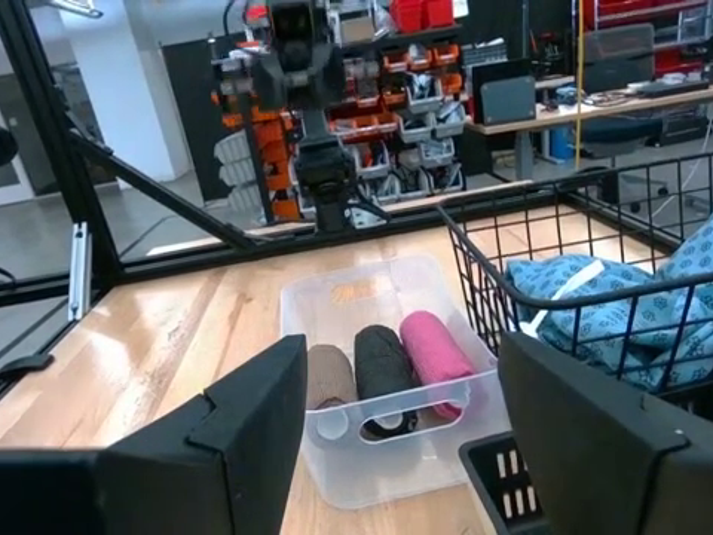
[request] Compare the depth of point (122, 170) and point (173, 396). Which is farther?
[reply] point (122, 170)
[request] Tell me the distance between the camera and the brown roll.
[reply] approx. 35.1cm
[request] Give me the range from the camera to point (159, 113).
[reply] approx. 415.0cm
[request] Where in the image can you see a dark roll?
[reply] (383, 364)
